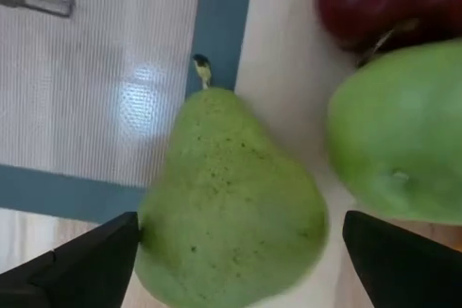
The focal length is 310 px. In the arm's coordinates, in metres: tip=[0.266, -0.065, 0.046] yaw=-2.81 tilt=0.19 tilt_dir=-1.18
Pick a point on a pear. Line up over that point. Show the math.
Pear: pixel (230, 213)
Going straight down, the gripper lands at: (241, 226)
Offset right in the picture ≈ -0.005 m
Offset up in the picture ≈ 0.009 m
Picture right, in the arm's axes = (cos(yaw), sin(yaw)) = (cos(-2.81), sin(-2.81)) = (-0.946, -0.326)
Picture up, in the arm's axes = (-sin(yaw), cos(yaw)) = (0.326, -0.946)
Move = offset right × picture right + offset up × picture up = -0.005 × (-0.946, -0.326) + 0.009 × (0.326, -0.946) = (0.008, -0.007) m
Goal = tip + move = (0.266, -0.065) + (0.008, -0.007) = (0.274, -0.072) m
Length of the move = √(0.008² + (-0.007)²) = 0.011 m
Lined up already (within 0.02 m)? 0.011 < 0.02, so yes
